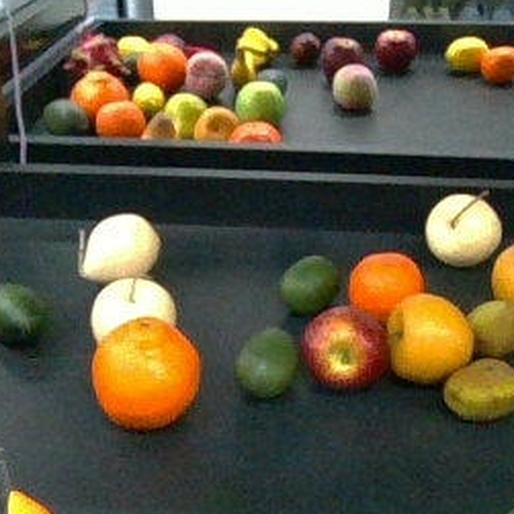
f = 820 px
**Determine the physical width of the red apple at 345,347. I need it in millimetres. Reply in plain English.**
The red apple at 345,347 measures 82 millimetres across.

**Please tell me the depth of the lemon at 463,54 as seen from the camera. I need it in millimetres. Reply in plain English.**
The lemon at 463,54 appears at a camera distance of 1813 millimetres.

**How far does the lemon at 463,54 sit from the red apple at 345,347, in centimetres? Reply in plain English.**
distance from the red apple at 345,347 to the lemon at 463,54 is roughly 125.4 centimetres

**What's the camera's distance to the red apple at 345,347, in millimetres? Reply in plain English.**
The camera is separated from the red apple at 345,347 by 765 millimetres.

